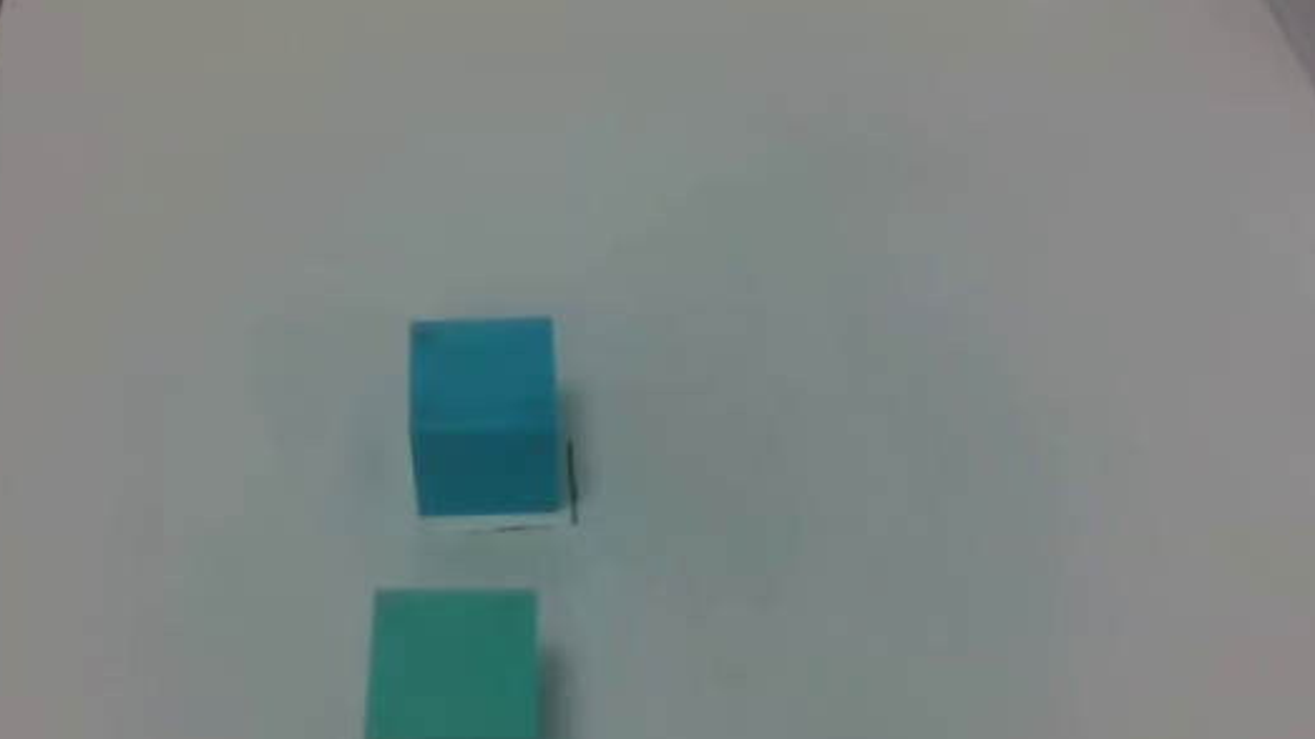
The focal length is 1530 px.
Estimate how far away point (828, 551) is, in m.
0.436
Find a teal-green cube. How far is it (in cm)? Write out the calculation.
Location: (453, 697)
Edges: (368, 698), (541, 698)
Span in the image = 541 - 368 = 173 px
Physical span ~ 4.1 cm
Distance = focal length * physical span / span in the image = 1530 * 4.1 / 173 = 36.3 cm
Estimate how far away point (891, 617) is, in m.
0.424
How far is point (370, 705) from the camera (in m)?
0.360
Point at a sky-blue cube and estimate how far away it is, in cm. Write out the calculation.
Location: (486, 413)
Edges: (485, 321), (490, 517)
Span in the image = sqrt((490 - 485)**2 + (517 - 321)**2) = 196 px
Physical span ~ 5.6 cm
Distance = focal length * physical span / span in the image = 1530 * 5.6 / 196 = 43.7 cm
